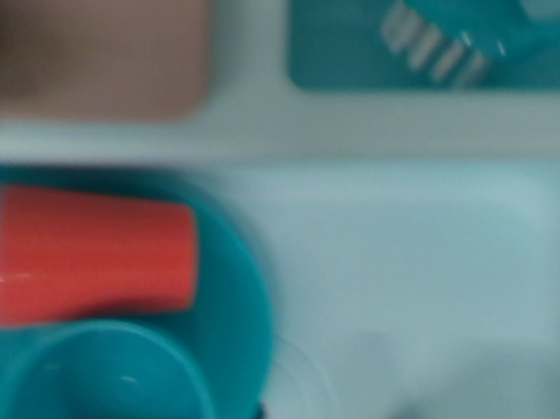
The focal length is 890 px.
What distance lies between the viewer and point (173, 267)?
0.797ft

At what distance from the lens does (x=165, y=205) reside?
0.252 m

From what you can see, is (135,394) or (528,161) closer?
(528,161)

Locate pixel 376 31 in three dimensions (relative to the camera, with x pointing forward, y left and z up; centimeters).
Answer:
(24.8, -2.6, 4.9)

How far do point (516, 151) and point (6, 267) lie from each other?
0.130m

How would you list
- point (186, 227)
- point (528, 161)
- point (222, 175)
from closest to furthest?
point (528, 161), point (186, 227), point (222, 175)

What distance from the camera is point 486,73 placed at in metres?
0.237

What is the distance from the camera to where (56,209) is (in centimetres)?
23.6

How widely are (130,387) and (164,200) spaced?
0.059 meters

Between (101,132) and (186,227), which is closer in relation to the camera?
(101,132)

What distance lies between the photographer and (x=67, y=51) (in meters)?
0.194

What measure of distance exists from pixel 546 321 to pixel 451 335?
0.094 feet

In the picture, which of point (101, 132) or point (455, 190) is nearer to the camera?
point (101, 132)

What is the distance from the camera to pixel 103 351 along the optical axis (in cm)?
27.0

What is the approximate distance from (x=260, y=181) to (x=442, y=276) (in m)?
0.064

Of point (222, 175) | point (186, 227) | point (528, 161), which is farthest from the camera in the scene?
point (222, 175)

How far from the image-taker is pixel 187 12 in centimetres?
19.6

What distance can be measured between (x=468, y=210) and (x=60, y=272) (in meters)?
0.126

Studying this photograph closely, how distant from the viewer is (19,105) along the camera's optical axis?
19.5 centimetres

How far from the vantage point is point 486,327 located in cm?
28.4

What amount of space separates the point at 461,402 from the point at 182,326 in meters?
0.091

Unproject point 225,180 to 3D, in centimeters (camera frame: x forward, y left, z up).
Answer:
(27.2, 1.7, 0.9)

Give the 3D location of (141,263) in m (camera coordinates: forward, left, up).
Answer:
(0.240, 0.038, -0.015)
